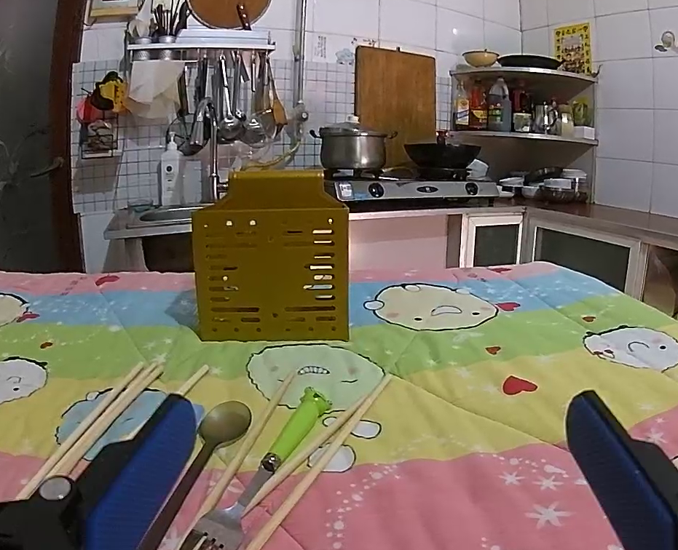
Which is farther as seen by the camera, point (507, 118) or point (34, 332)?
point (507, 118)

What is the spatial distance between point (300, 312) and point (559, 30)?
92.97 inches

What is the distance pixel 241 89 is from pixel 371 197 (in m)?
0.711

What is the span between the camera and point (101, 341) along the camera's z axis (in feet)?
1.363

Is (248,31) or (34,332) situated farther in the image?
(248,31)

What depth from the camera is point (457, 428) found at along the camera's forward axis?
0.282 metres

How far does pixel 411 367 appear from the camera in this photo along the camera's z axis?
0.374 m

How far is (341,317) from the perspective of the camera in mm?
442

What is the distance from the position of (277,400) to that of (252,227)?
0.170m

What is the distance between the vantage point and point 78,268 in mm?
1609

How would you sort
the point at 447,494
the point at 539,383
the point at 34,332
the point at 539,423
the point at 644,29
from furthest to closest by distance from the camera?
the point at 644,29, the point at 34,332, the point at 539,383, the point at 539,423, the point at 447,494

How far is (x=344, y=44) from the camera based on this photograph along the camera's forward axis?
1.822 m

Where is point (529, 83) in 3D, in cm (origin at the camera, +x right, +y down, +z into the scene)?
(93.6, -96.2, 195.3)

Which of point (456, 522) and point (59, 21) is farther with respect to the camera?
point (59, 21)

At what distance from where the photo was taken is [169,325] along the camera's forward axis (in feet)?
1.517

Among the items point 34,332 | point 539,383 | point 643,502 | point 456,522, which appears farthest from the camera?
point 34,332

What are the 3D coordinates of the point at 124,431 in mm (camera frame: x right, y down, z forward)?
(-151, 109, 274)

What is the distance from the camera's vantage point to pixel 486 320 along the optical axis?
0.453 m

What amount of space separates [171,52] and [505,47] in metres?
1.788

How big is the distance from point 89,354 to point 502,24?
2.583 meters

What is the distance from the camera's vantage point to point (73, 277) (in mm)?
616

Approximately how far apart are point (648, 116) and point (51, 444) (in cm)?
224.5

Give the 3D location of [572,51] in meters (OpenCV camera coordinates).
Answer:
(1.202, -1.176, 1.903)
